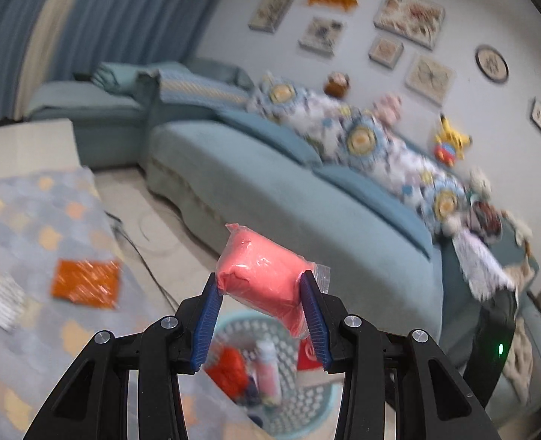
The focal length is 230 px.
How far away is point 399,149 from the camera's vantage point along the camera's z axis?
3.308 feet

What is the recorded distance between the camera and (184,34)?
165.3cm

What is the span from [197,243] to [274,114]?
838mm

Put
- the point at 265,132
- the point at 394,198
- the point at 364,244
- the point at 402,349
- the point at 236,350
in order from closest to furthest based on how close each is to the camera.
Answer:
the point at 402,349, the point at 236,350, the point at 364,244, the point at 394,198, the point at 265,132

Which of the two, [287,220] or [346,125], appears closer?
[287,220]

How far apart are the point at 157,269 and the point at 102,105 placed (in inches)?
34.78

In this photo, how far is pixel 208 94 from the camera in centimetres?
111.9

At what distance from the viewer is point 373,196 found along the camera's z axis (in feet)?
3.036

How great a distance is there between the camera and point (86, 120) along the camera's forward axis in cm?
78.8

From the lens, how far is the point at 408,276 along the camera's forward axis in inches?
24.59

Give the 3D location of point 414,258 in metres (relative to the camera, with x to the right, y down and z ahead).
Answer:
(0.537, 0.141, 0.734)

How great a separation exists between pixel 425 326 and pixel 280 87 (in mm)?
1406

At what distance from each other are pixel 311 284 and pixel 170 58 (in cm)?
254.2

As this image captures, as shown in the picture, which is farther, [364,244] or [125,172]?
[125,172]

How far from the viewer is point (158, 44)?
1.532 m

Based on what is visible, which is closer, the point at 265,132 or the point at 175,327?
the point at 175,327

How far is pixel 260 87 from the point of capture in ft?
4.313

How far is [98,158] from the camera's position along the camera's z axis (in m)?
0.985

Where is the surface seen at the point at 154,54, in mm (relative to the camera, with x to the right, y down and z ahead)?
(-1094, -1592, 1584)

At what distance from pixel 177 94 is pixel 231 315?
105.9 centimetres

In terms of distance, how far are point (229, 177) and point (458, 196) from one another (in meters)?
1.103

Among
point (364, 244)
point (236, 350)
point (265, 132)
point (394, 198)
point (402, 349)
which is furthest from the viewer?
point (265, 132)

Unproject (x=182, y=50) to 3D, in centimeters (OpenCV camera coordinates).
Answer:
(-88.7, -174.4, 177.3)
